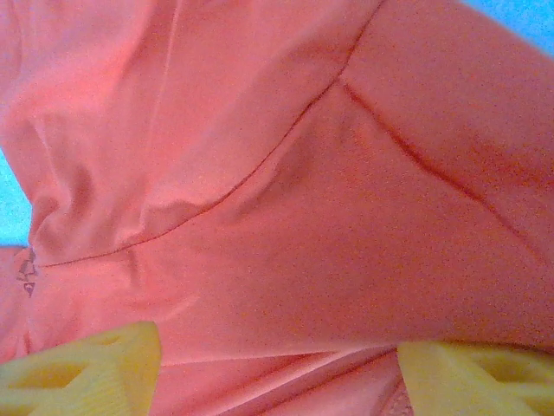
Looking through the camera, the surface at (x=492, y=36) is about 7.2 centimeters away.
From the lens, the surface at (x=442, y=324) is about 8.1 centimeters away.
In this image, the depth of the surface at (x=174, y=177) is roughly 11.7 centimeters.
